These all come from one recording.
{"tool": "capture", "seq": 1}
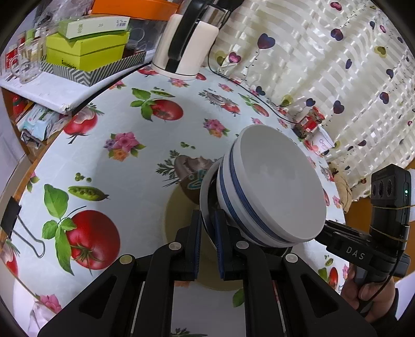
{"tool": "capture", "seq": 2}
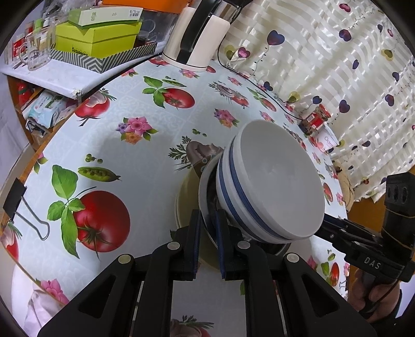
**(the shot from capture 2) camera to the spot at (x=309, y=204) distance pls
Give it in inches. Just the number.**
4.8

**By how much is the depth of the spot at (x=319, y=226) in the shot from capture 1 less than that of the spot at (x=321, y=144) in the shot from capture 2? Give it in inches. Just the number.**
16.2

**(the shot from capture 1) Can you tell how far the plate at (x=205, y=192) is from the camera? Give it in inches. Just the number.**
5.2

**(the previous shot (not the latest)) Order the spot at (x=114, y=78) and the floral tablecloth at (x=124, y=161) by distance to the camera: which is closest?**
floral tablecloth at (x=124, y=161)

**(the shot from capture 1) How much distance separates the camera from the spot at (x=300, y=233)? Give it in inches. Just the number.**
3.7

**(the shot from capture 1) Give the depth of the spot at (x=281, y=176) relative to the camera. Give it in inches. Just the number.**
5.4

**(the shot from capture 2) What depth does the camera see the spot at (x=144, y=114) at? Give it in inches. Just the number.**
8.9

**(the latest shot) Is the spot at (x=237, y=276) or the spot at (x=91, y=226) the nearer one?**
spot at (x=237, y=276)

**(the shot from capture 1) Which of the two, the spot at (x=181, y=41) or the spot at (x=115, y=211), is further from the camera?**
spot at (x=181, y=41)

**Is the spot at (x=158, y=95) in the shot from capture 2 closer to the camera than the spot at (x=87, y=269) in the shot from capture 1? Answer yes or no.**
No

